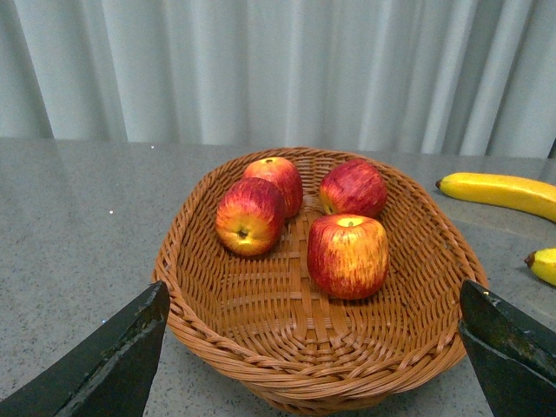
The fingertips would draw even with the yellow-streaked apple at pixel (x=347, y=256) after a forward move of 132 mm.
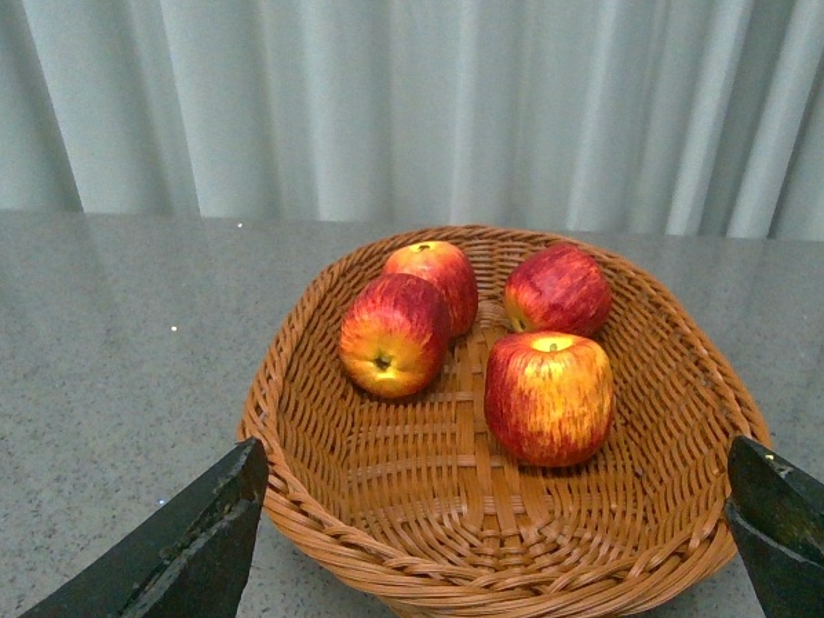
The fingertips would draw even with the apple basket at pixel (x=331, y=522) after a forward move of 53 mm.
